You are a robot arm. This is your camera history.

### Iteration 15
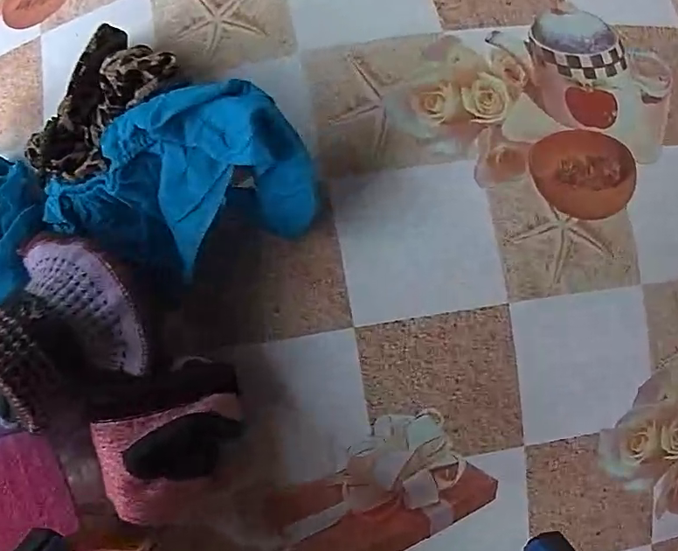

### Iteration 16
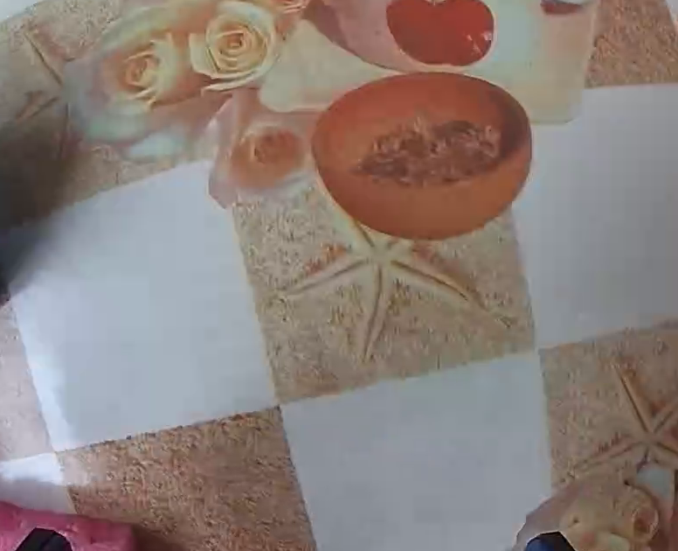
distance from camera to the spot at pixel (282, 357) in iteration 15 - 226 millimetres
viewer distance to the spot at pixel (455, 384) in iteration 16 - 134 millimetres
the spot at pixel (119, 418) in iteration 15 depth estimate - 181 millimetres
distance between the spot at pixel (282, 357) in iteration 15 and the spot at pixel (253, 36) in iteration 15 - 150 millimetres
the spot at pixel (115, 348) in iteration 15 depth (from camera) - 180 millimetres
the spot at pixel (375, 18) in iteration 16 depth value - 128 millimetres
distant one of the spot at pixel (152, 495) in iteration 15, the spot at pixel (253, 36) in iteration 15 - The spot at pixel (253, 36) in iteration 15
